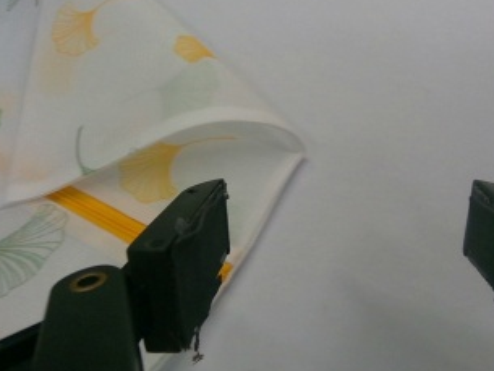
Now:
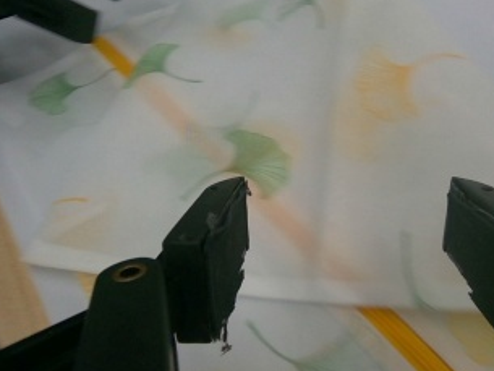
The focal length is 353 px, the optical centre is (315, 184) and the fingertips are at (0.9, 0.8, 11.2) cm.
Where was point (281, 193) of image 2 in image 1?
out of view
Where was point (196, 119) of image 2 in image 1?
out of view
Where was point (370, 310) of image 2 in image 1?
[55, 194]
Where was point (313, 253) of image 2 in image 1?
[10, 171]
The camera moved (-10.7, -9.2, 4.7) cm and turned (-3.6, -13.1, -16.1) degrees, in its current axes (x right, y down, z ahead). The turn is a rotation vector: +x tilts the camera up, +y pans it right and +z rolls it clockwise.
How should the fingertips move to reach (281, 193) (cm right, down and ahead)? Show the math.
Match in image 1: out of view, so can't triangulate
Depth ≈ 19.4 cm
Right of the camera = (x − centre x) × depth / focal length = (281 − 315) × 19.4 / 353 = -1.9 cm
Down from the camera = (y − centre y) × depth / focal length = (193 − 184) × 19.4 / 353 = 0.5 cm
Offset = (right, down, depth) − fingertips = (-1.9, 0.5, 19.4) − (0.9, 0.8, 11.2) = (-2.8, -0.3, 8.2) cm
Would closing now pinch that exact spot? no
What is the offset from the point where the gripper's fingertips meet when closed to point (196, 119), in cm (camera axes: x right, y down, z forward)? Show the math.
Match in image 1: out of view, so can't triangulate
Depth ≈ 23.2 cm
Right of the camera = (x − centre x) × depth / focal length = (196 − 315) × 23.2 / 353 = -7.8 cm
Down from the camera = (y − centre y) × depth / focal length = (119 − 184) × 23.2 / 353 = -4.3 cm
Offset = (right, down, depth) − fingertips = (-7.8, -4.3, 23.2) − (0.9, 0.8, 11.2) = (-8.7, -5.1, 12.0) cm
Would closing now pinch that exact spot? no
